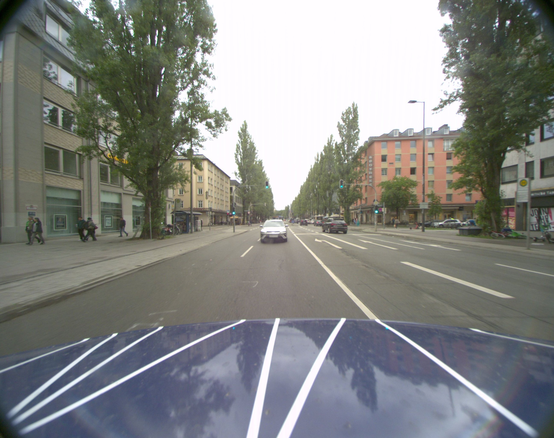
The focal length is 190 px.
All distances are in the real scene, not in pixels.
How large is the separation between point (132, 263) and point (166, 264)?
1.37 meters

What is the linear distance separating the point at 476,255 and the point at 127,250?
56.4ft

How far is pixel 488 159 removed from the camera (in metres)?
14.3

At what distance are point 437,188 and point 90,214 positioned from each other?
5611cm

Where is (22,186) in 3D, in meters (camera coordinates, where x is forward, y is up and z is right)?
(13.04, 2.35, -17.16)

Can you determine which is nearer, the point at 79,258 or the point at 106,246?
the point at 79,258

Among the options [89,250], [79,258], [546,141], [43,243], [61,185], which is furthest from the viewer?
[546,141]

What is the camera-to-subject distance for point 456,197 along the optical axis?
134 ft

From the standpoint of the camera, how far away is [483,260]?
7.57 meters

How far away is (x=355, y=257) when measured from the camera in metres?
7.92

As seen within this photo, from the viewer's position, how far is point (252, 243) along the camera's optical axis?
13.3 metres

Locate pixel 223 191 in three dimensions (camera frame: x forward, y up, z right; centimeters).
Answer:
(5842, 881, -1638)

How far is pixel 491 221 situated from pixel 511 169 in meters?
10.7

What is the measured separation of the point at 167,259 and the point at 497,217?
2200 cm

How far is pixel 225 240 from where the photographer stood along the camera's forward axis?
16.5 m

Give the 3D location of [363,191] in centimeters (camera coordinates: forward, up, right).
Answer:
(4883, 745, 2149)

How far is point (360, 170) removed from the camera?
41.4 meters

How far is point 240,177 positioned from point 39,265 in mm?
50395

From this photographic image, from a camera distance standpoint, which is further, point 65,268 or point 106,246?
point 106,246

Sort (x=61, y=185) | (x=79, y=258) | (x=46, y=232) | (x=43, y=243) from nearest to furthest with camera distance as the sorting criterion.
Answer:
(x=79, y=258)
(x=43, y=243)
(x=46, y=232)
(x=61, y=185)

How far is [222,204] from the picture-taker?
189 ft

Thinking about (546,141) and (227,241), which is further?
(546,141)

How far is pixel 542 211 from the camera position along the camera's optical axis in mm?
17887
